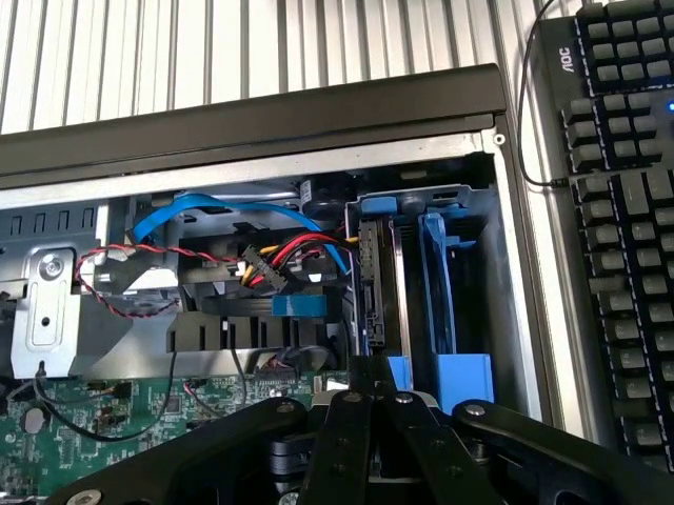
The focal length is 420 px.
**Question:** Check whether the distance from the camera to point 354,267 is below 12 cm. Yes or no?
**Answer:** no

**Question:** Is the keyboard at 622,190 more distant from the camera than 40 cm? Yes or no?
**Answer:** no

**Question:** How far is the disk at 380,285 from me, looking through this camera?
**Answer:** roughly 19.3 cm

**Question:** From where this photo was taken, how far away is point 572,44?
**Answer:** roughly 34.2 cm

